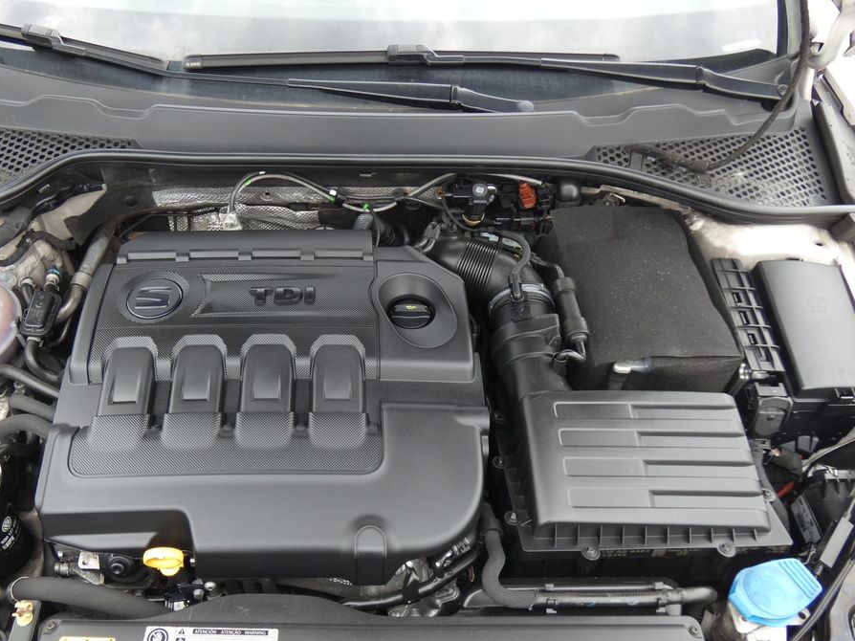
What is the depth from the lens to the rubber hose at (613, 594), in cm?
86.8
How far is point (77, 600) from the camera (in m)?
0.848
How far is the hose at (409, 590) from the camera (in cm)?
88.5
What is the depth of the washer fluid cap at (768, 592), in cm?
79.5
